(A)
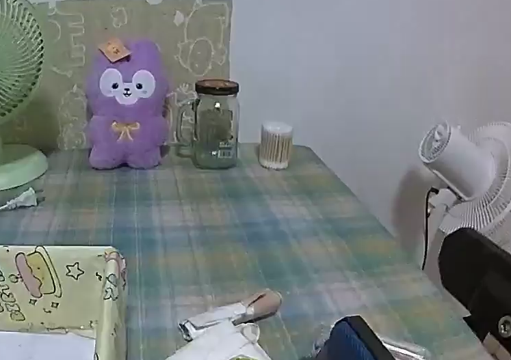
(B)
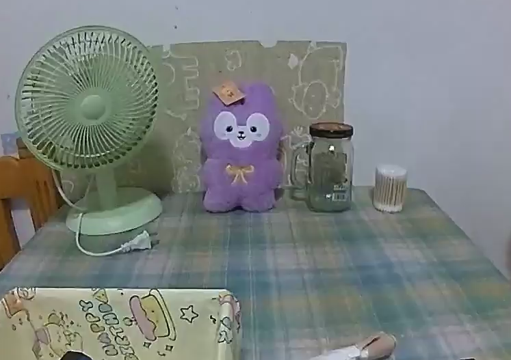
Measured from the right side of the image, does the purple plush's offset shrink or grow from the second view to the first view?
grow
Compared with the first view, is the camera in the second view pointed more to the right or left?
left
